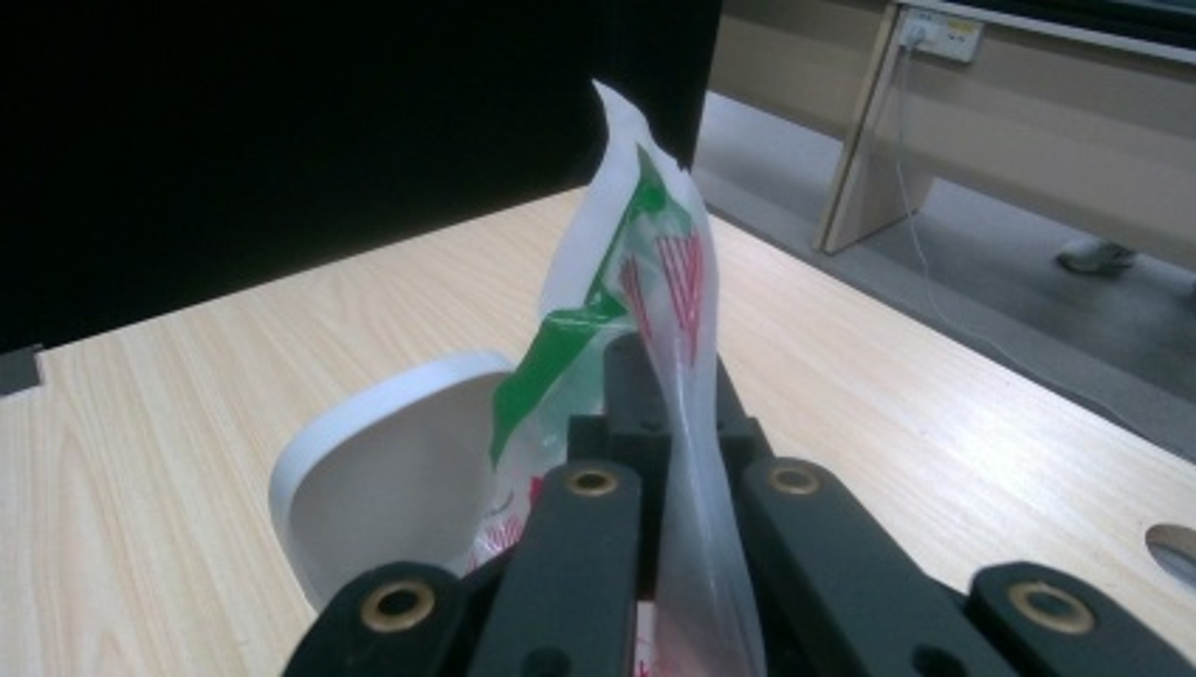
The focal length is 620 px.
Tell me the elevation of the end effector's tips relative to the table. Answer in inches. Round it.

around 8 in

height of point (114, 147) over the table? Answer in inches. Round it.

around 2 in

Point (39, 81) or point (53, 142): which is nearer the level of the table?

point (53, 142)

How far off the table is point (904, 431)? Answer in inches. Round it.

around 0 in

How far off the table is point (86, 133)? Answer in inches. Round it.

around 3 in

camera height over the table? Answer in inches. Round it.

around 11 in

